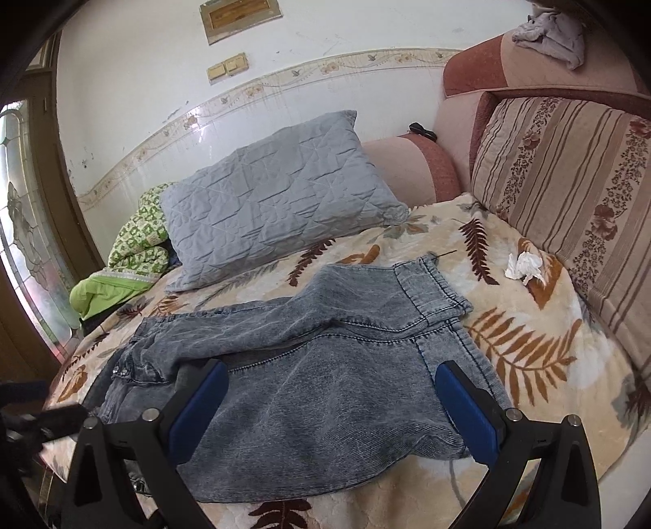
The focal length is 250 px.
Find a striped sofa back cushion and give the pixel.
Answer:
[569,191]

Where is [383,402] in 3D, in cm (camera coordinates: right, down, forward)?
(4.7, 10.2, 20.2)

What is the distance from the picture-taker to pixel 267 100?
74.3 centimetres

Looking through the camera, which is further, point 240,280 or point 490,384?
point 240,280

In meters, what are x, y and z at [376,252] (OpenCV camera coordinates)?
(0.086, -0.065, 0.459)

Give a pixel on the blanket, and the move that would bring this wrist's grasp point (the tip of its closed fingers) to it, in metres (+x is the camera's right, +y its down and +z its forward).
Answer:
(529, 338), offset (0.229, 0.023, 0.088)

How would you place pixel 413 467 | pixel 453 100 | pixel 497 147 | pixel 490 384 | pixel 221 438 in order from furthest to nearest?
pixel 453 100
pixel 497 147
pixel 221 438
pixel 490 384
pixel 413 467

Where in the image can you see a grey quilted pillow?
(268, 199)

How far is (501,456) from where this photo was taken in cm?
4.6

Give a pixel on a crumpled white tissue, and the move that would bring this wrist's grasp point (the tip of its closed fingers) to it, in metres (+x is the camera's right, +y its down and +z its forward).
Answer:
(525, 266), offset (0.279, -0.066, 0.150)

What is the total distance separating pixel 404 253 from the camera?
1.516 feet

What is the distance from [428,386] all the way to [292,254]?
448mm

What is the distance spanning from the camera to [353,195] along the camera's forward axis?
54.3 centimetres

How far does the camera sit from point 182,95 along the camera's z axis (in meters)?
0.681

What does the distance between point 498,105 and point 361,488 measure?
2.846 ft

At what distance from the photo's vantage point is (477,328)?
0.859ft

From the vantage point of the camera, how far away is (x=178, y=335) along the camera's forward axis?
0.322 meters

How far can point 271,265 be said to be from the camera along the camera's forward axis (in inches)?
22.12

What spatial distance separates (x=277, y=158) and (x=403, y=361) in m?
0.574

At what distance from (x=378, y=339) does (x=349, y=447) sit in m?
0.135

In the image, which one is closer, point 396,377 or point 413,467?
point 413,467
